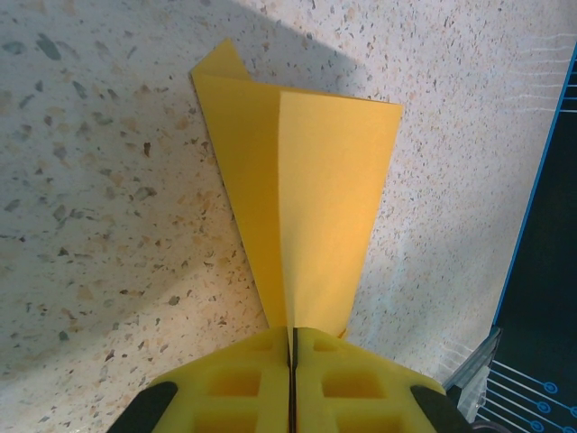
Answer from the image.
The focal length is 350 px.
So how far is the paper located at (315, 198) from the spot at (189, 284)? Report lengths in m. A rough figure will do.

0.06

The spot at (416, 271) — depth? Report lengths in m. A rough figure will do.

0.25

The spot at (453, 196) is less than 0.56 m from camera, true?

yes

